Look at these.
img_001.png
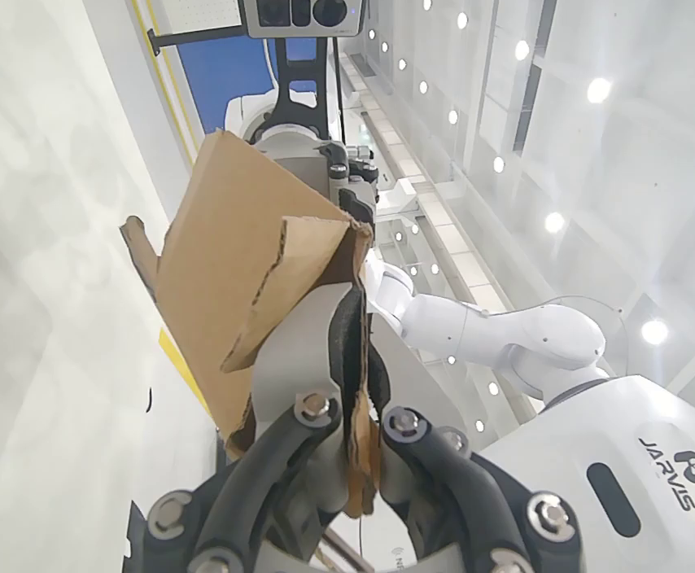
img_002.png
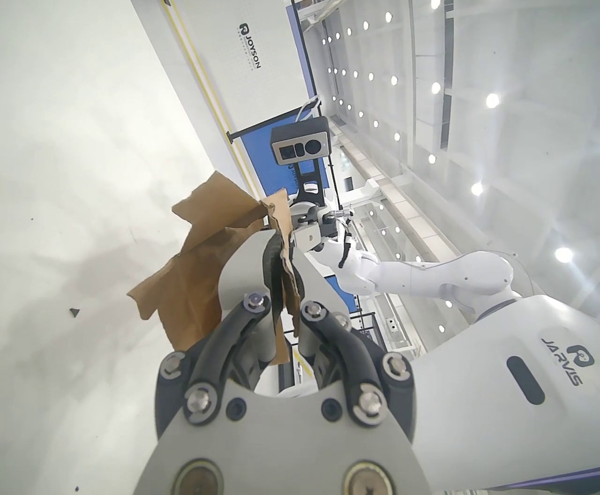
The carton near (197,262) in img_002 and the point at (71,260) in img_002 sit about 13 cm from each other.
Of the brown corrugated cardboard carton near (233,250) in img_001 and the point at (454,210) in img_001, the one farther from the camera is the point at (454,210) in img_001.
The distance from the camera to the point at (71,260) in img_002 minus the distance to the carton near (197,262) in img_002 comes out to 3 cm.
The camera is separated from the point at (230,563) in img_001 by 6 cm.
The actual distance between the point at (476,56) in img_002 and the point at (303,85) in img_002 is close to 330 cm.
